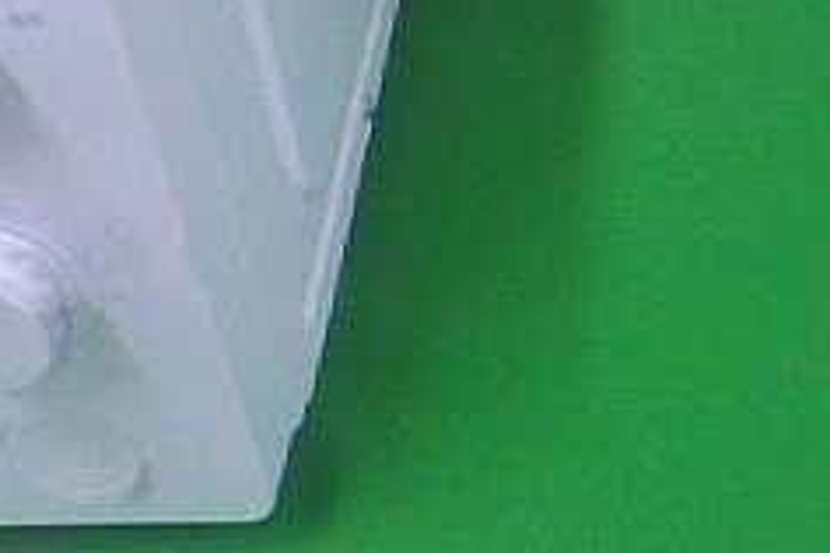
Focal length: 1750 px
how far away is the round white push button at (75, 456) from the camera in this shot
(Unit: m) A rough figure will do. About 0.42m.
In the real world, how wide is the round white push button at (75, 456)? (Unit: m) A rough figure will do. Best guess: 0.03m.
